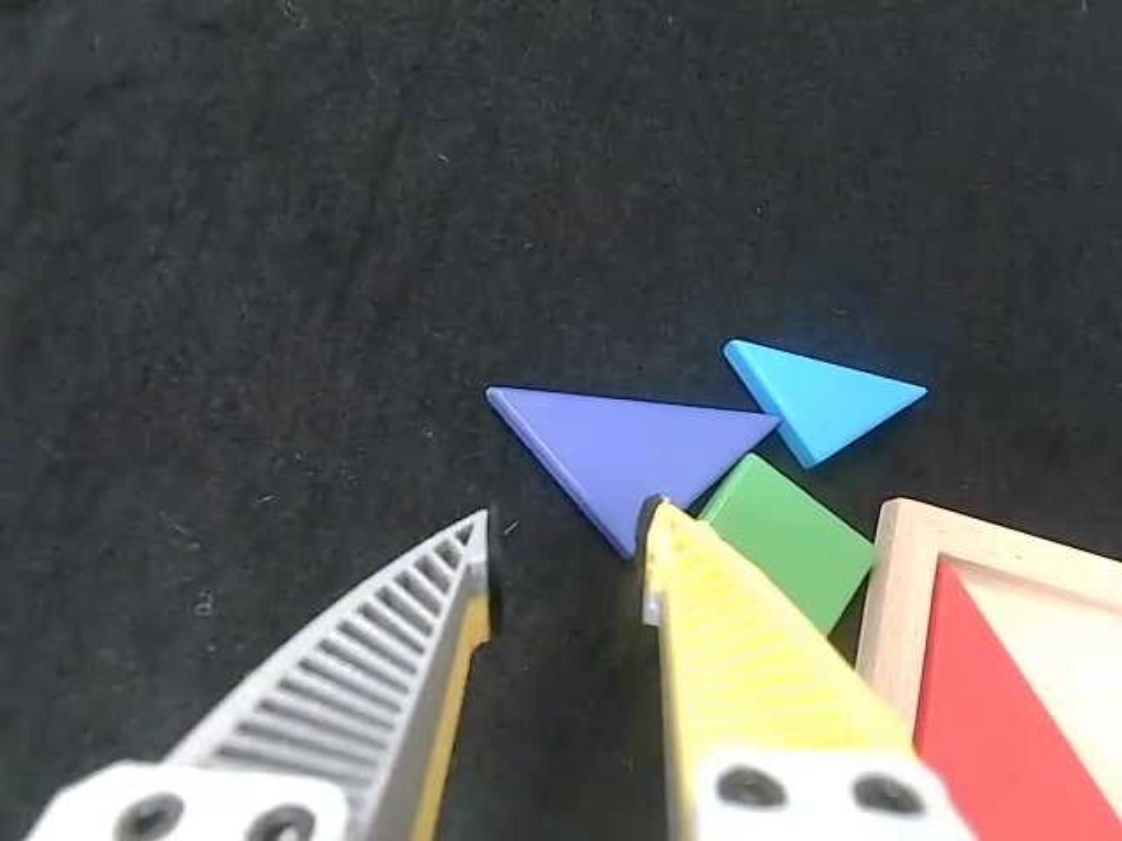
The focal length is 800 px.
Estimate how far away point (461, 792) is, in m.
0.158
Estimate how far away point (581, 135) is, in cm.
20.5
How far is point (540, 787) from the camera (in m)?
0.160
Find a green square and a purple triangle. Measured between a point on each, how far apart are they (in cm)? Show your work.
Green square: pixel (791, 538), depth ~ 17.0 cm
Purple triangle: pixel (632, 447), depth ~ 17.3 cm
Difference across the image ~ 3.8 cm
Depth difference = 17.3 - 17.0 = 0.3 cm
Distance = sqrt(difference across the image**2 + depth difference**2) = sqrt(3.8**2 + 0.3**2) = 3.8 cm
